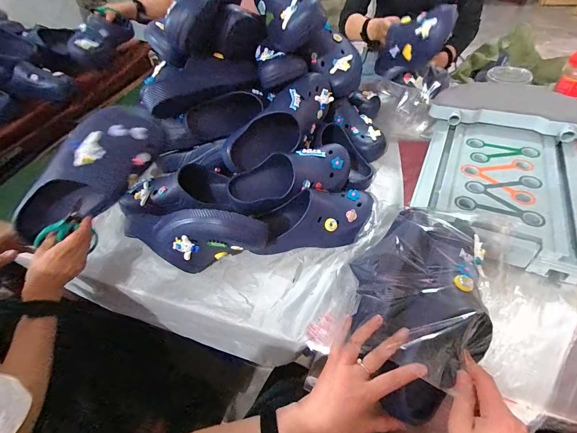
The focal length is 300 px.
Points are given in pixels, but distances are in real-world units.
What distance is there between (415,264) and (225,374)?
764mm

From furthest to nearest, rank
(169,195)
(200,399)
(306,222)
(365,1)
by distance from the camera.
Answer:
(365,1) → (200,399) → (169,195) → (306,222)

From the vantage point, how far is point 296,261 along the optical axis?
1.972 feet

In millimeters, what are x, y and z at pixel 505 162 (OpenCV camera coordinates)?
(468, -116, 644)

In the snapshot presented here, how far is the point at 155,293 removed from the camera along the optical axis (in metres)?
0.588

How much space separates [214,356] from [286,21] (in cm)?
88.2

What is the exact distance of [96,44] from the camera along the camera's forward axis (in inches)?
41.57

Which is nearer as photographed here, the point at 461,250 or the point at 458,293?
the point at 458,293

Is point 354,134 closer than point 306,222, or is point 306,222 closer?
point 306,222

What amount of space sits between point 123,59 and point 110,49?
5.9 centimetres

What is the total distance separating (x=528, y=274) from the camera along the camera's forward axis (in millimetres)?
525

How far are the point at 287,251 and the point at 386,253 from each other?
8.38 inches

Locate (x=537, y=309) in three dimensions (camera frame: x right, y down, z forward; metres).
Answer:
(0.401, 0.150, 0.472)

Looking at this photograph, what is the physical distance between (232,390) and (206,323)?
560mm

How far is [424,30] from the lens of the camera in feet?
2.427

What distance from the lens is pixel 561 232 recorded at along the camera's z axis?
50.1 cm

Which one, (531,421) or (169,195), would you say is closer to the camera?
(531,421)

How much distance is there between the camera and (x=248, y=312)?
0.540 meters

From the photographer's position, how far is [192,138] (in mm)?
775

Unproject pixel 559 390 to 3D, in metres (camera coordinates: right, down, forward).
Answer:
(0.375, 0.240, 0.402)

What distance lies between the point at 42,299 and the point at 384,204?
65.2 centimetres

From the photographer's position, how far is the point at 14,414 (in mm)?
387

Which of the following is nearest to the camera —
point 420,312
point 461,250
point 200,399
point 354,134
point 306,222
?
point 420,312
